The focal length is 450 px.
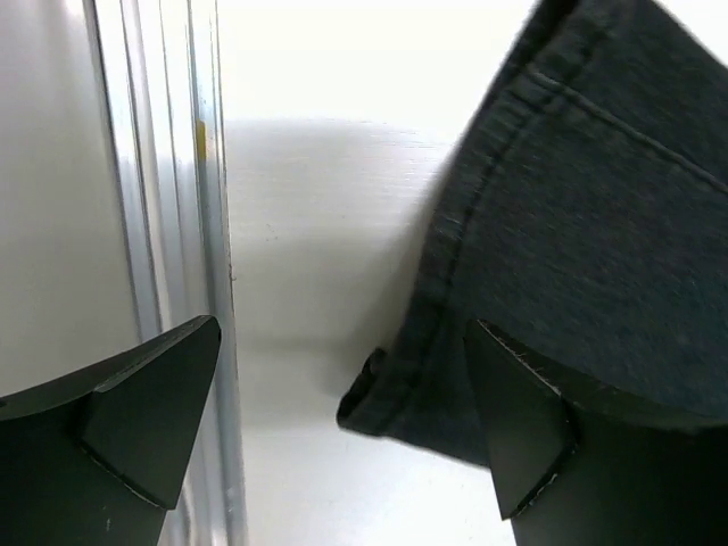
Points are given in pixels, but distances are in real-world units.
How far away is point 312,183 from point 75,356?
13.1 cm

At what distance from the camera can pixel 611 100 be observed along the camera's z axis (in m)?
0.175

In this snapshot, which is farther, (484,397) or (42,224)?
(42,224)

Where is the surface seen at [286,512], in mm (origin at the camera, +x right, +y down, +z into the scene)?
(-41, 131, 245)

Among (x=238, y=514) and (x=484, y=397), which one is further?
(x=238, y=514)

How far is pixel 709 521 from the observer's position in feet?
0.166

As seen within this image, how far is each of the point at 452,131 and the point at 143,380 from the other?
0.474 feet

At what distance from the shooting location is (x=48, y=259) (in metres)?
0.180

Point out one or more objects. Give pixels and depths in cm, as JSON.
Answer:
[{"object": "hem", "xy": [375, 393], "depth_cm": 20.3}, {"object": "metal rail", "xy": [172, 171], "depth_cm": 18.8}]

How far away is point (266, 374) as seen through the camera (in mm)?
214

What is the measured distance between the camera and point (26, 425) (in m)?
0.065

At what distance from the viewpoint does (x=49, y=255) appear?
18.0 cm

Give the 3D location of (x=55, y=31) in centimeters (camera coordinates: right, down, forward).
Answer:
(-11.5, -9.2, 16.5)

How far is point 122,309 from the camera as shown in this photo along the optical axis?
0.689ft

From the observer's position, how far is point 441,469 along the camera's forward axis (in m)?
0.237

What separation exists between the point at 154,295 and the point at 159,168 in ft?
0.200

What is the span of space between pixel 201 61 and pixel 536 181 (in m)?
0.141

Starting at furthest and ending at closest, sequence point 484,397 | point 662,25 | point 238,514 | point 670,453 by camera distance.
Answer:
point 238,514
point 662,25
point 484,397
point 670,453
